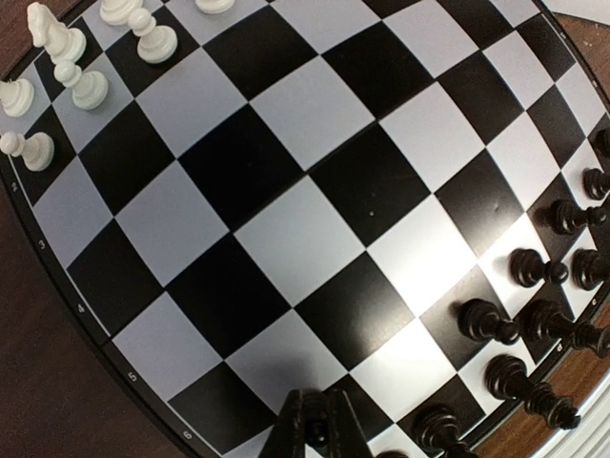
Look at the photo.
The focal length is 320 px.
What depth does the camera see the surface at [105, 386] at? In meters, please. 0.117 meters
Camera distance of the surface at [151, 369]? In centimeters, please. 10.3 centimeters
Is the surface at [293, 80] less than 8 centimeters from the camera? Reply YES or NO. NO
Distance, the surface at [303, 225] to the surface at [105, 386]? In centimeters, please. 11.9 centimeters
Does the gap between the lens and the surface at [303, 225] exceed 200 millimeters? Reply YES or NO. NO
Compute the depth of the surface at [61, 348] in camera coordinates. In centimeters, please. 11.5 centimeters
